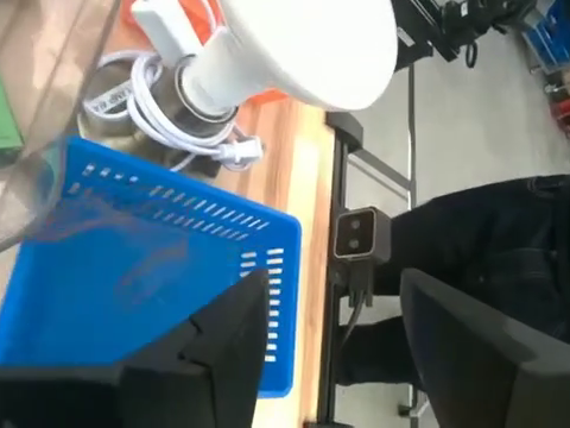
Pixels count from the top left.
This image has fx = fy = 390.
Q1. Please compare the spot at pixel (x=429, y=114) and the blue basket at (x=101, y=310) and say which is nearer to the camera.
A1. That's the blue basket at (x=101, y=310).

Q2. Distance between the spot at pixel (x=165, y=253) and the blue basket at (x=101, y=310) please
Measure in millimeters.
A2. They're about 51 mm apart.

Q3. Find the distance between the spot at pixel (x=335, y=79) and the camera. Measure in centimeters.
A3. The camera is 14.3 cm from the spot at pixel (x=335, y=79).

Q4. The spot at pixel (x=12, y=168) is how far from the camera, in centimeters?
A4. Around 21.4 cm.

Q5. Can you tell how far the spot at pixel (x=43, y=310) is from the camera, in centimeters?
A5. The camera is 20.7 cm from the spot at pixel (x=43, y=310).

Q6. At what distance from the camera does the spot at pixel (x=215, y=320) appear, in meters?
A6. 0.074 m or so.

